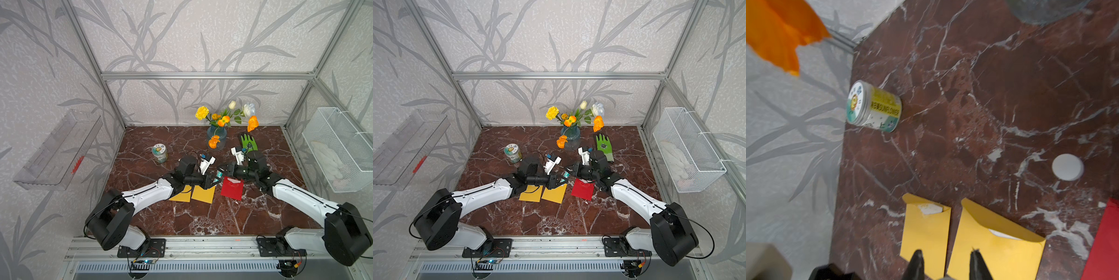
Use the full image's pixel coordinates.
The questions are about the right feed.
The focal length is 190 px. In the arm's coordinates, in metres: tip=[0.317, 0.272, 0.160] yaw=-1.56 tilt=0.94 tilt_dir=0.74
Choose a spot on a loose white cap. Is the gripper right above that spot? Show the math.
Loose white cap: pixel (1068, 166)
Spot straight below the gripper: (1040, 221)
Offset right in the image ≈ 0.036 m
Offset up in the image ≈ 0.053 m
Image right, in the arm's axes = (cos(yaw), sin(yaw)) = (cos(-1.56), sin(-1.56)) = (0.011, -1.000)
Image up, in the arm's axes = (-sin(yaw), cos(yaw)) = (1.000, 0.011)
Move = offset right × image right + offset up × image up = 0.036 × (0.011, -1.000) + 0.053 × (1.000, 0.011) = (0.053, -0.035) m
Goal = tip + move = (0.317, 0.272) + (0.053, -0.035) = (0.370, 0.237) m
Length of the move = √(0.053² + (-0.035)²) = 0.064 m
Lined up (within 0.02 m)? 0.064 ≥ 0.02, so no
